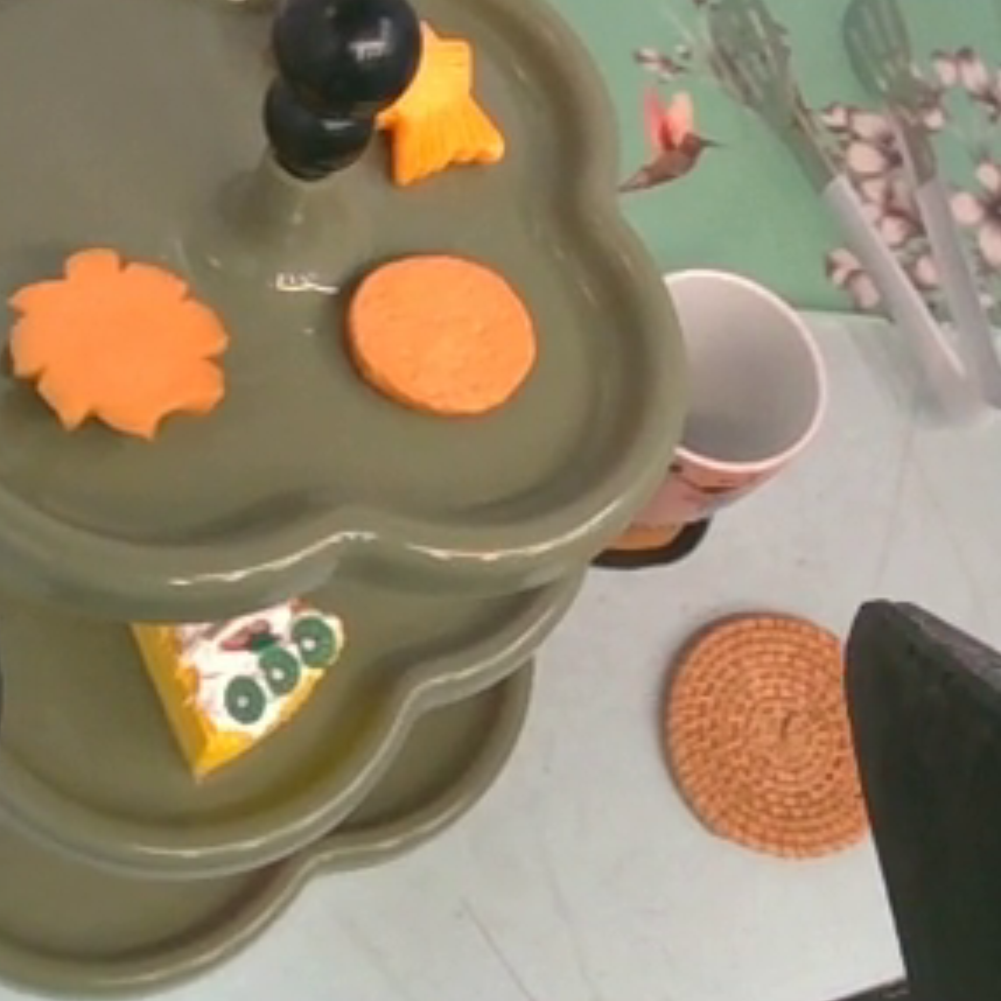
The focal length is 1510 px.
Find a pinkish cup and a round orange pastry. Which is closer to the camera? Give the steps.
Pinkish cup: at (754, 362), depth ≈ 56.1 cm
Round orange pastry: at (435, 309), depth ≈ 34.4 cm
Compare the depths: 34.4 < 56.1
Closer: round orange pastry
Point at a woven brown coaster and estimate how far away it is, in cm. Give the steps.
Location: (764, 775)
Endpoints: (741, 616), (777, 855)
Size in the image = sqrt((777 - 741)^2 + (855 - 616)^2) = 242 px
Actual size ≈ 9.5 cm
Distance = focal length * actual size / size in the image = 1510 * 9.5 / 242 = 59.3 cm
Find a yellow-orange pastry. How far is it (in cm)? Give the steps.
Location: (239, 670)
Endpoints: (161, 704), (341, 627)
Size in the image = sqrt((341 - 161)^2 + (704 - 627)^2) = 196 px
Actual size ≈ 5.1 cm
Distance = focal length * actual size / size in the image = 1510 * 5.1 / 196 = 39.3 cm
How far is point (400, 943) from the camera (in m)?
0.538
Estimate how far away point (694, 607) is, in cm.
61.9
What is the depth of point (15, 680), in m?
0.396
